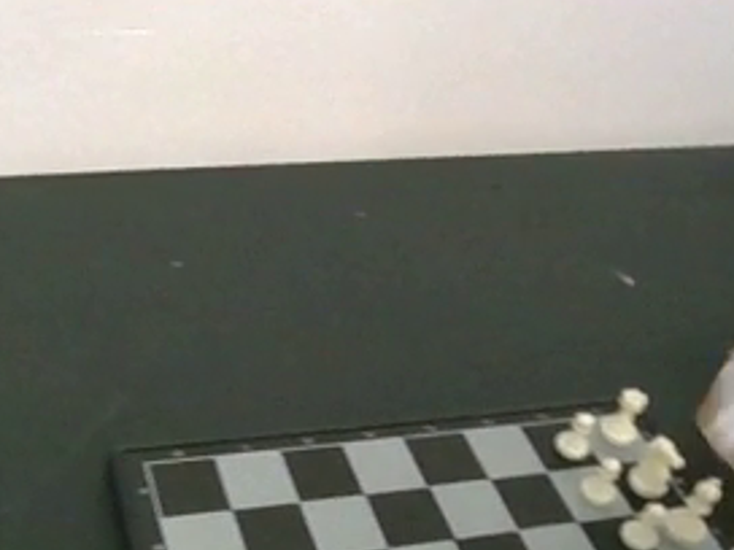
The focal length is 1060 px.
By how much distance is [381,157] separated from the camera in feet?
2.637

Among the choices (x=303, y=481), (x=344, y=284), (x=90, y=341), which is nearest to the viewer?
(x=303, y=481)

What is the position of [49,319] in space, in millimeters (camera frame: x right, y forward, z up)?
(-169, 550, -24)

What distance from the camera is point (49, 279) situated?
57.7cm

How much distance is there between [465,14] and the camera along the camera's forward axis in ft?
2.467

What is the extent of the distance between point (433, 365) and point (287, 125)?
0.797 feet

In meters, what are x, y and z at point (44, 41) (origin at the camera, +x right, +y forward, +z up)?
(-0.196, 0.641, 0.141)

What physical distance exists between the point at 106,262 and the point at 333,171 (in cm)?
19.0

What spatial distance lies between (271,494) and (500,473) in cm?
11.4

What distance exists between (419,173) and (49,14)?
0.267 meters

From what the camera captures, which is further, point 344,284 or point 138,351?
point 344,284

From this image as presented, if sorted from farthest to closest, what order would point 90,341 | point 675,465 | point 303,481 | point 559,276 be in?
point 559,276 → point 90,341 → point 675,465 → point 303,481

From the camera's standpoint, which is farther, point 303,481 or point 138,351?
point 138,351

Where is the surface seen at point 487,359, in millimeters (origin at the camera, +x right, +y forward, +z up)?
(66, 601, -48)

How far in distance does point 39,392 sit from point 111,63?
250 millimetres

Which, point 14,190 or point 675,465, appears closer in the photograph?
point 675,465

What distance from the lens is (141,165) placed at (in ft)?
2.371

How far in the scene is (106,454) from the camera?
19.08 inches

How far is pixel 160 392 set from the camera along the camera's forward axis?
0.524m

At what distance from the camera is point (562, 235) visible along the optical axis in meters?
0.722

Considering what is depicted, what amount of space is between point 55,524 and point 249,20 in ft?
1.208

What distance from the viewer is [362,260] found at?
2.143 feet

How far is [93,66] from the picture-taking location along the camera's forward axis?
66.4cm
